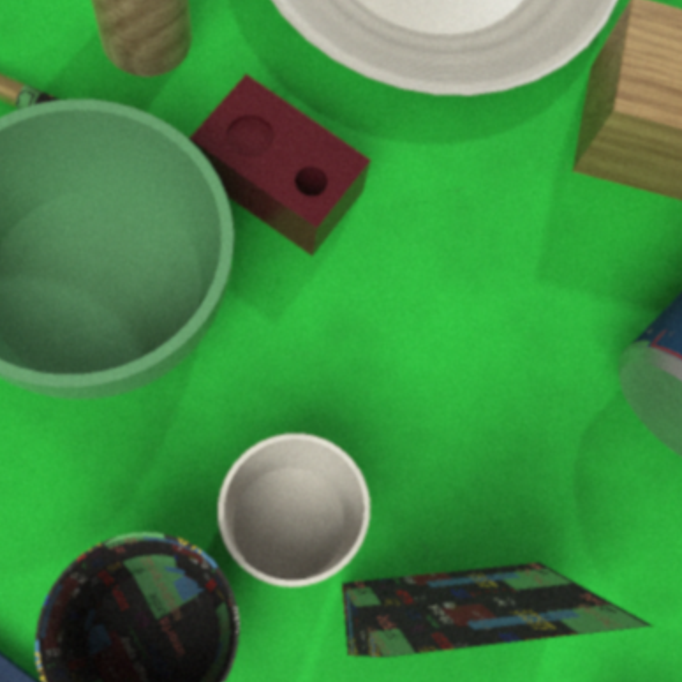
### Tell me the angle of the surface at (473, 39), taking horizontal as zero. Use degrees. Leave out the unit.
24

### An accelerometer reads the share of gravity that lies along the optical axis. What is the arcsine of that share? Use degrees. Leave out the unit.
74

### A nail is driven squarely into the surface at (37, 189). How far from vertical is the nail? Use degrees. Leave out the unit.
71

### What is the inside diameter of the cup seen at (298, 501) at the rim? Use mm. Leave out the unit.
48

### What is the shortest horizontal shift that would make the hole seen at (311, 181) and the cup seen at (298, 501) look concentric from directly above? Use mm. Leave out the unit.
129

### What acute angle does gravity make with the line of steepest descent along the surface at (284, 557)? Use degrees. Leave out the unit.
90

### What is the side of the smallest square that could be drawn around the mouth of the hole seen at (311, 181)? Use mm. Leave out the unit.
13

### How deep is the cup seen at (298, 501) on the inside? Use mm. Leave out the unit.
47

